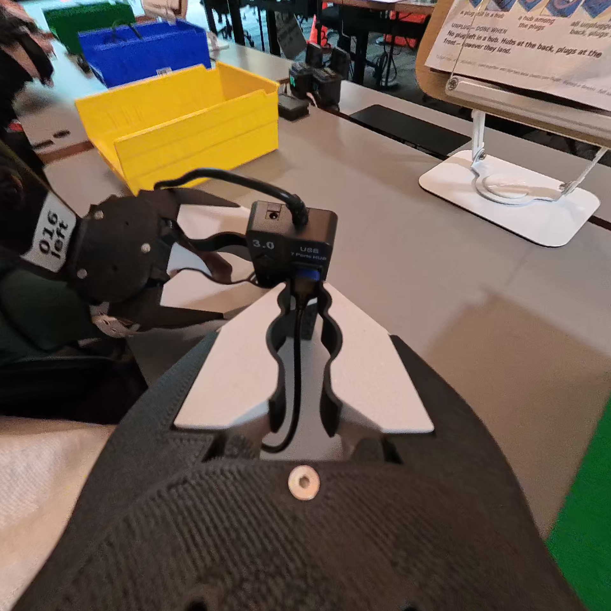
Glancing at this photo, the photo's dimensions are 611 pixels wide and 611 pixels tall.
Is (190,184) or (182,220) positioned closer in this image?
(182,220)

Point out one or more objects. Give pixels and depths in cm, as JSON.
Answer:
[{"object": "yellow bin", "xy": [185, 125], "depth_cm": 37.5}, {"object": "USB hub", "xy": [291, 244], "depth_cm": 12.8}, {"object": "white document stand", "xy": [509, 195], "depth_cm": 39.1}]

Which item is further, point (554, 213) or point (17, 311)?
point (554, 213)

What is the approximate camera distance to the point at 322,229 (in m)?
0.126

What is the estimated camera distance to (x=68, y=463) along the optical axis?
0.714ft

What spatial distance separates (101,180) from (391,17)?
6.709 ft

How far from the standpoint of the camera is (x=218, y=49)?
95.3 centimetres

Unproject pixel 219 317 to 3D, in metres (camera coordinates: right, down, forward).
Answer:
(-0.053, 0.007, 0.159)

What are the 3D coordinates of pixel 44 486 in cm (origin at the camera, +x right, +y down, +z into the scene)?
(-20.2, 14.0, 19.8)

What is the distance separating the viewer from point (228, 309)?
158 millimetres

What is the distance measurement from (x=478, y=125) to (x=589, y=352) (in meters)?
0.329

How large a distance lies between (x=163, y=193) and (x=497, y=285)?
1.185 ft

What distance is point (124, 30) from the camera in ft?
2.313

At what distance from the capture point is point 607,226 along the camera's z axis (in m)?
0.360

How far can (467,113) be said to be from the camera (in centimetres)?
184.7

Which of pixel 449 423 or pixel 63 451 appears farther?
pixel 63 451

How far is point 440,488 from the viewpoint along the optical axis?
0.049 metres

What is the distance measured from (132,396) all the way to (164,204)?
10.64 inches
